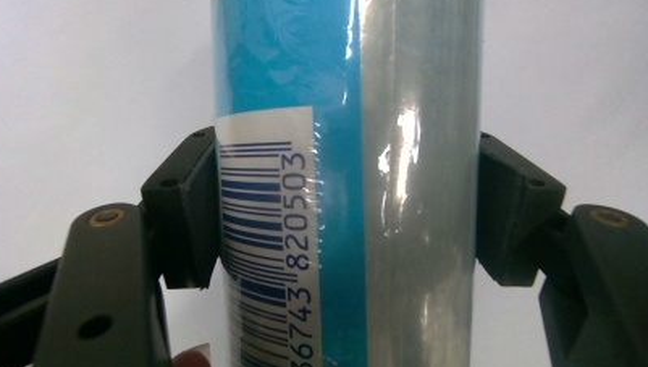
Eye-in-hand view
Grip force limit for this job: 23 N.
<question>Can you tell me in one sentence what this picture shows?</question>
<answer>A black gripper holds a shiny blue and clear-grey wrapped roll with a barcode on it, in front of a pale background.</answer>
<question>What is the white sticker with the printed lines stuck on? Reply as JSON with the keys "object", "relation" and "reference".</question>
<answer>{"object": "white sticker", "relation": "on", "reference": "shiny wrapped item"}</answer>
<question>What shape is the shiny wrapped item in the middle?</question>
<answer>a cylinder</answer>
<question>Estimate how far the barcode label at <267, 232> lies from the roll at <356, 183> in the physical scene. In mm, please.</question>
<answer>21</answer>
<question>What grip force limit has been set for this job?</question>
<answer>23 N</answer>
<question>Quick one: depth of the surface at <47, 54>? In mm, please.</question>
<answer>181</answer>
